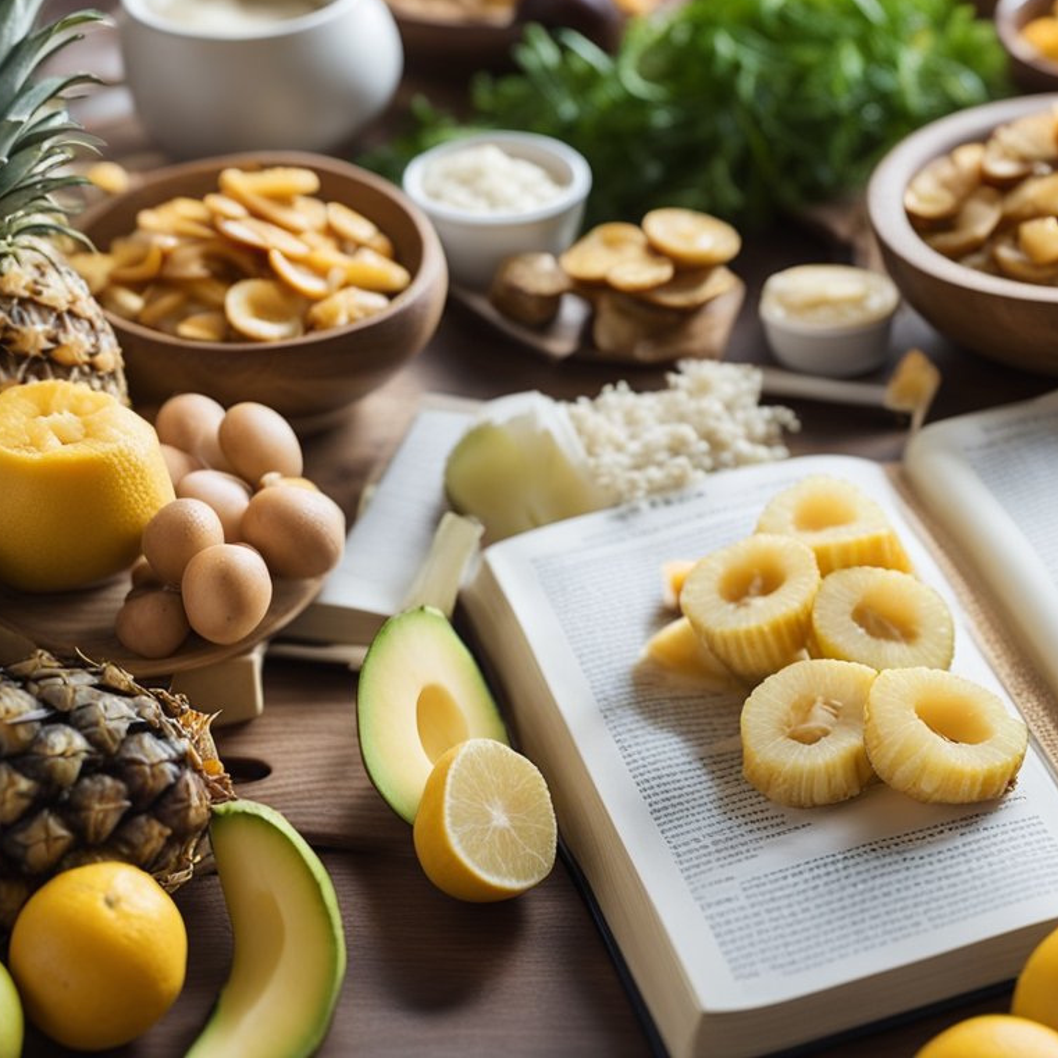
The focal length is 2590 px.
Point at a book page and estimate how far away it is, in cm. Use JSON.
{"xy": [737, 839], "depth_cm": 80.7}
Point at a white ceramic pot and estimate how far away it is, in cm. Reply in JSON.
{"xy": [256, 56], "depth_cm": 106.1}
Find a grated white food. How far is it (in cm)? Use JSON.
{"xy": [680, 430], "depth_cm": 94.0}
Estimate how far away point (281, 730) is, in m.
0.867
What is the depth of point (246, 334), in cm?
93.6
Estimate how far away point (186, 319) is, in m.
0.949
